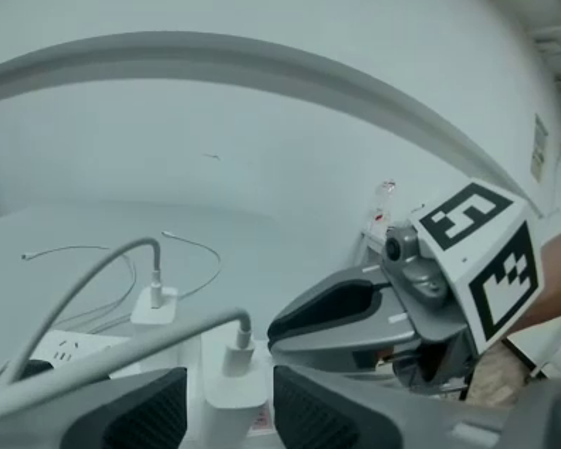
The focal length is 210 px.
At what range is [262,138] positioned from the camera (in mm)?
1017

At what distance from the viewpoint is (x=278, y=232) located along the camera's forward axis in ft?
2.499

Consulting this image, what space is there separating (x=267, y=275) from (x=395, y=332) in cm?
29.9

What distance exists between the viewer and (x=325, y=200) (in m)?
1.155

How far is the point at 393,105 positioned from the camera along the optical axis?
112.3 cm

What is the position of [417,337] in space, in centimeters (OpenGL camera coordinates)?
(8.9, -6.6, -11.6)

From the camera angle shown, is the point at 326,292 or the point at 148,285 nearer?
the point at 326,292

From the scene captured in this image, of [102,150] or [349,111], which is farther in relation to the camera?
[349,111]

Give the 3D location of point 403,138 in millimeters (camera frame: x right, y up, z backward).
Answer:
(700, 503, -1179)

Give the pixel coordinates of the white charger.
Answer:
[235, 378]

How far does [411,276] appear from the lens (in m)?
0.143

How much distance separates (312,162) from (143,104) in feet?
2.817

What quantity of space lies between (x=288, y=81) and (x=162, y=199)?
0.833 m

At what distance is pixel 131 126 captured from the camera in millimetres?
853

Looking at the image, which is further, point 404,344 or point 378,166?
point 378,166

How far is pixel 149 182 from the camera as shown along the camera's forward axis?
92.6 cm

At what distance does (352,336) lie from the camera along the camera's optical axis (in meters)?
0.131

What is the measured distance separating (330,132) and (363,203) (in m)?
0.413
